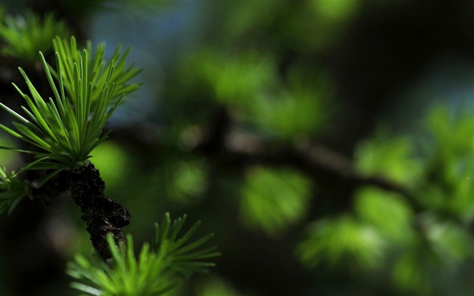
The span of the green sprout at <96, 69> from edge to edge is 3 cm.
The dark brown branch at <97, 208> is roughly 1 cm across.
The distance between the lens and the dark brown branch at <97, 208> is 20 cm.
